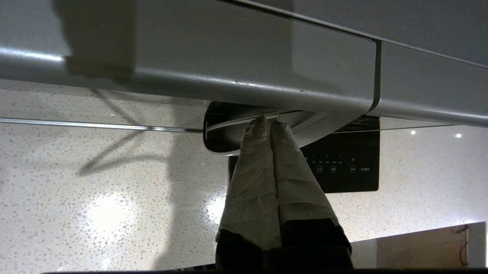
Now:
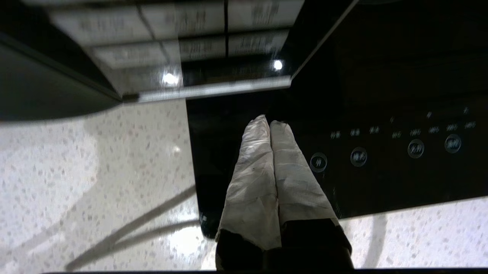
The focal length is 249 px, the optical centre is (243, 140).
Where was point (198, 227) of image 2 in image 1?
[226, 191]
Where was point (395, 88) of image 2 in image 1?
[316, 141]
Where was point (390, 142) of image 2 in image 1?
[310, 165]
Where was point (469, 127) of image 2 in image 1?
[341, 163]
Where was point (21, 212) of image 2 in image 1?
[143, 172]
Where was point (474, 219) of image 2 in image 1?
[335, 202]
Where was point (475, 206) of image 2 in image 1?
[337, 197]
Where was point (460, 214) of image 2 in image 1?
[331, 200]
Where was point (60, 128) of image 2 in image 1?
[169, 133]
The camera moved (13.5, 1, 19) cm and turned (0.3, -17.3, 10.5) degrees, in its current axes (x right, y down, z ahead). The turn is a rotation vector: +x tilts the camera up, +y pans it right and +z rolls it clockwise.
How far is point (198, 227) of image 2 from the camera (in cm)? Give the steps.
In image 1: (226, 191)
Lens distortion: small
With the camera's turn undone = (226, 191) rotated by (-0.3, 17.3, -10.5) degrees = (312, 189)
Disparity in x = 312 - 198 = 114 px
Pixels from centre = 312 - 243 = 69 px
Depth = (focal length × move right - pixels from centre × move ahead) / disparity = (249 × 13.5 - 69 × 19) / 114 = (3361.5 - 1311) / 114 = 2050.5 / 114 = 18.0 cm
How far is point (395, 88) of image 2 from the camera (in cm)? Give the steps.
In image 1: (316, 141)
Lens distortion: small
With the camera's turn undone = (316, 141) rotated by (-0.3, 17.3, -10.5) degrees = (407, 120)
Disparity in y = 120 - 88 = 32 px
Pixels from centre = 120 - 140 = -20 px
Depth = (focal length × move down - pixels from centre × move ahead) / disparity = (249 × 1 - (-20) × 19) / 32 = (249 - (-380)) / 32 = 629 / 32 = 19.7 cm
